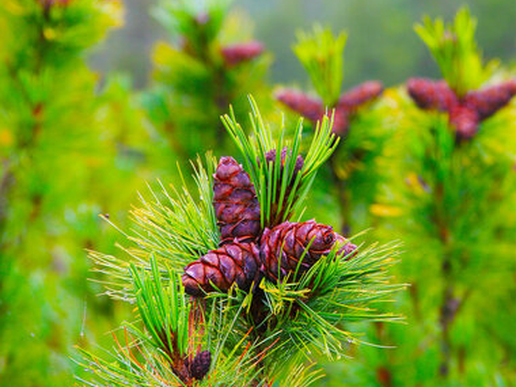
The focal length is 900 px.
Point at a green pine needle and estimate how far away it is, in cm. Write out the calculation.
Location: (333, 300)
Edges: (274, 330), (397, 260)
Size in the image = sqrt((397 - 274)**2 + (330 - 260)**2) = 142 px
Real size ~ 7.3 cm
Distance = focal length * real size / size in the image = 900 * 7.3 / 142 = 46.3 cm
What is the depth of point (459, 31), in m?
0.692
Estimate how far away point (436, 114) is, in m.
0.681
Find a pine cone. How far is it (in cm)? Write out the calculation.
Location: (299, 247)
Edges: (260, 255), (344, 238)
Size in the image = sqrt((344 - 260)**2 + (255 - 238)**2) = 86 px
Real size ~ 4.2 cm
Distance = focal length * real size / size in the image = 900 * 4.2 / 86 = 44.0 cm
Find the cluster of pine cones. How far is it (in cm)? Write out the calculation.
Location: (254, 241)
Edges: (186, 266), (353, 245)
Size in the image = sqrt((353 - 186)**2 + (266 - 245)**2) = 168 px
Real size ~ 8.3 cm
Distance = focal length * real size / size in the image = 900 * 8.3 / 168 = 44.5 cm
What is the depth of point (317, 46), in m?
0.667
